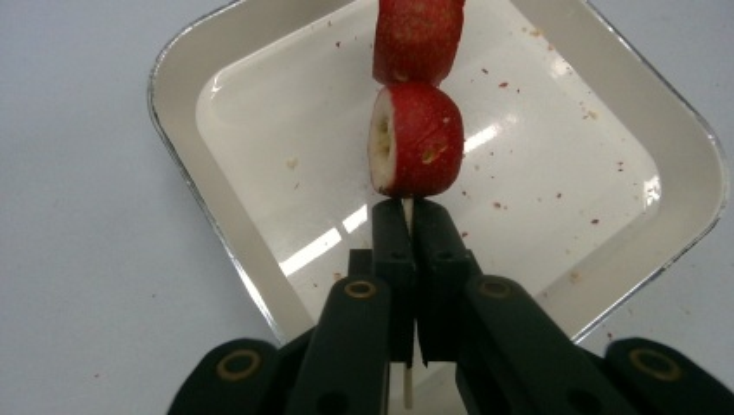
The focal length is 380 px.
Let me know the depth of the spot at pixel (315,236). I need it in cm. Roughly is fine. The depth of the spot at pixel (315,236) is 12 centimeters.
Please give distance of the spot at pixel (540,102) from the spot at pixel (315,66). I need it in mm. The real-world distance between the spot at pixel (540,102) and the spot at pixel (315,66) is approximately 86 millimeters.
